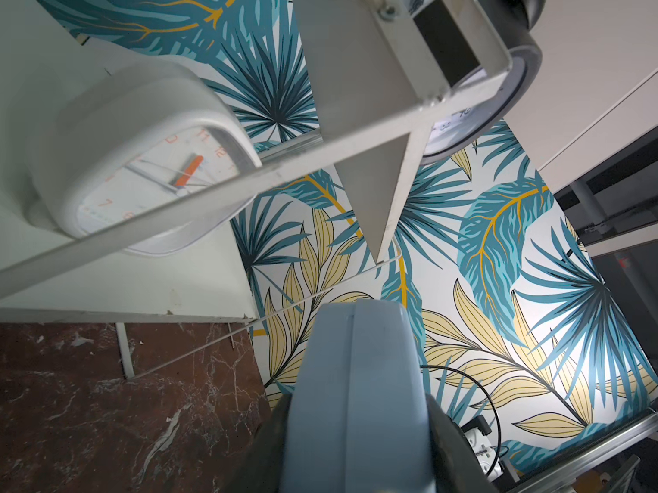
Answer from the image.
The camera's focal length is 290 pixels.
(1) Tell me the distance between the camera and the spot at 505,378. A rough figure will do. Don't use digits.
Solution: Seven hundred eighteen millimetres.
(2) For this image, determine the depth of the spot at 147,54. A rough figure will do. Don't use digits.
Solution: Five hundred forty-one millimetres.
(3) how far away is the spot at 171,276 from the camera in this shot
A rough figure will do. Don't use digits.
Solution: Two hundred twenty-six millimetres.
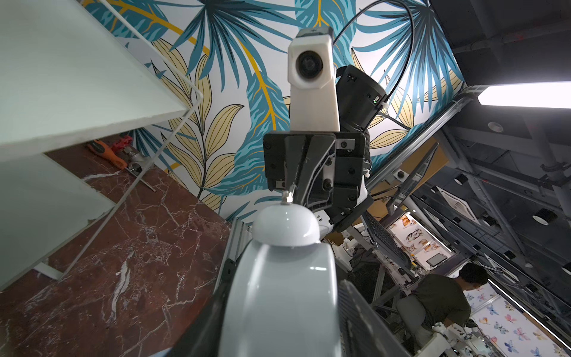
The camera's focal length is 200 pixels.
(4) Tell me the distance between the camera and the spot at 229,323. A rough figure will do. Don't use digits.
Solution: Seventy-five millimetres.
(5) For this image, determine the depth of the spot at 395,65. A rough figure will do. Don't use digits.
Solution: Six hundred fifty-five millimetres.
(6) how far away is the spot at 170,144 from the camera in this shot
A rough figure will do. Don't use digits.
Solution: Six hundred ninety-seven millimetres.
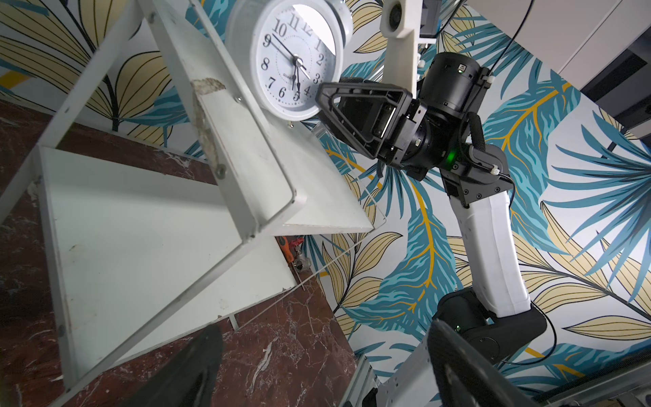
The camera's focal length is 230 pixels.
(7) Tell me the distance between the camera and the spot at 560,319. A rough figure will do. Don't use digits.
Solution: Six hundred millimetres.
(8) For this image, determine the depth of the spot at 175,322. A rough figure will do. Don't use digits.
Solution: Two hundred eighteen millimetres.
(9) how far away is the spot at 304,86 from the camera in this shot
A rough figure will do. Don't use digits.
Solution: One hundred ninety millimetres.
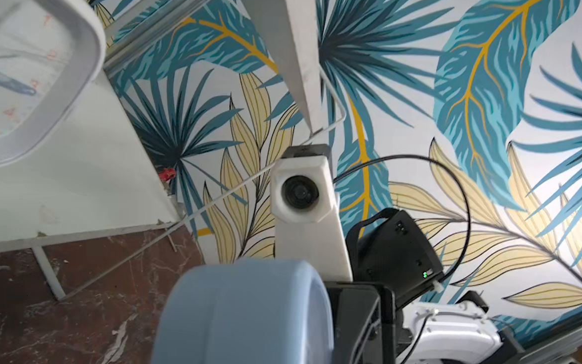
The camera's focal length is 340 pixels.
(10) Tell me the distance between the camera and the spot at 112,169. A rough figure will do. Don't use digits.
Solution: Two hundred eighty-one millimetres.
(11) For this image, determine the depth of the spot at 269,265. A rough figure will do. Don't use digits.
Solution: Eighty-eight millimetres.
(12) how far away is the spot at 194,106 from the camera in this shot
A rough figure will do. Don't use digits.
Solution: Eight hundred twenty-one millimetres.
